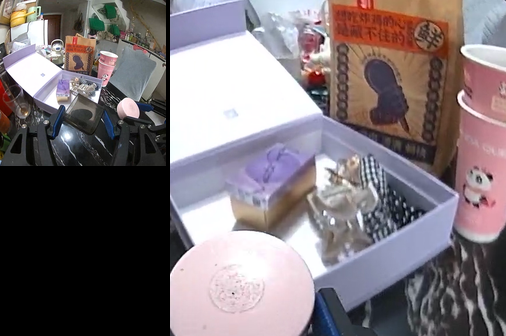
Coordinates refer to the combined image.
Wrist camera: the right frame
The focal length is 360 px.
Input: The spot at pixel (224, 137) to the pink tin @ (239, 306), how far?
Output: Close to 32.7 cm.
Input: i need the depth for the pink tin @ (239, 306)
Output: Somewhere near 10.1 cm.
Input: Between the spot at pixel (483, 227) and the spot at pixel (224, 137), which is further from where the shot was taken?
Output: Looks like the spot at pixel (224, 137).
Input: quick check: the spot at pixel (216, 43) or the spot at pixel (171, 135) closer to cam?
Output: Closer: the spot at pixel (171, 135)
Input: depth of the spot at pixel (348, 73)
Output: The depth is 42.5 cm.
Input: At what distance from the camera does the spot at pixel (193, 78) appear?
Output: I'd say 45.2 cm.
